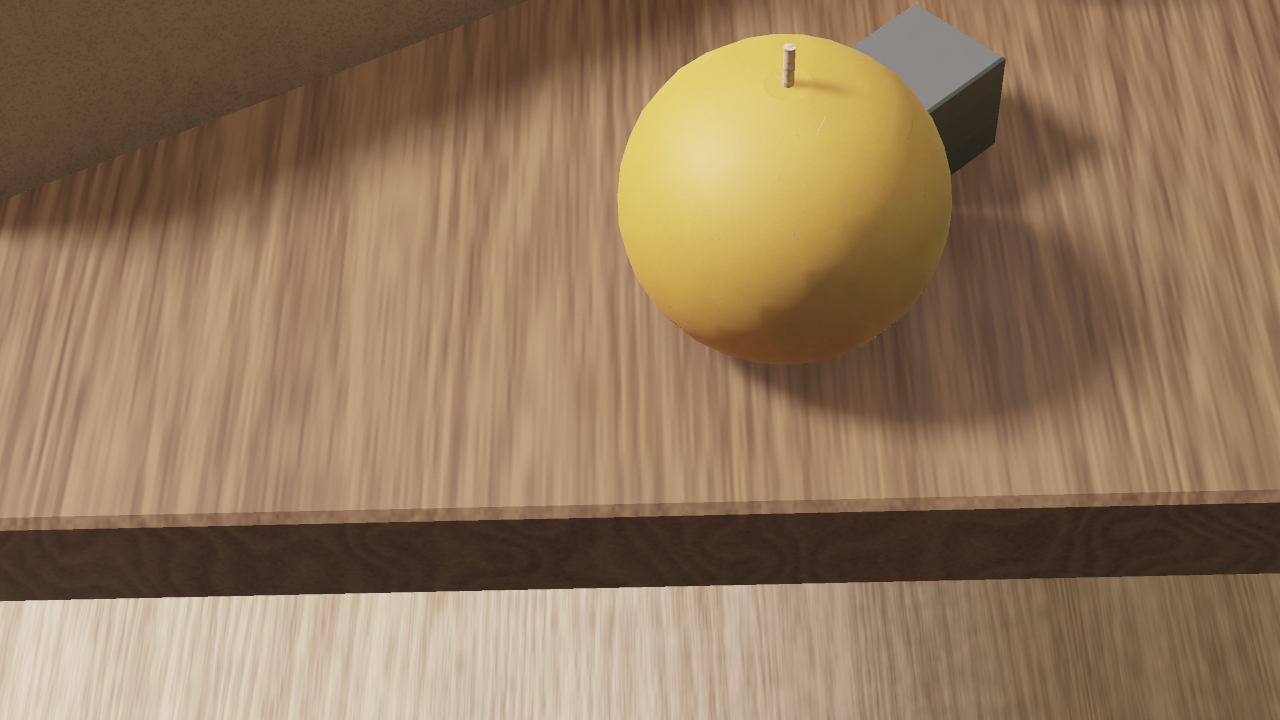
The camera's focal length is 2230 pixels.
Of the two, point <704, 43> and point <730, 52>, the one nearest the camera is point <730, 52>.
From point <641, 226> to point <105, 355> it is 0.131 meters.
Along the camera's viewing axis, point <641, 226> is 0.476 meters out.
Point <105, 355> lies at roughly 0.512 meters from the camera.
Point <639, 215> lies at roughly 0.476 meters from the camera.
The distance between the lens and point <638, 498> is 0.481 meters.
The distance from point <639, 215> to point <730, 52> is 0.041 meters.
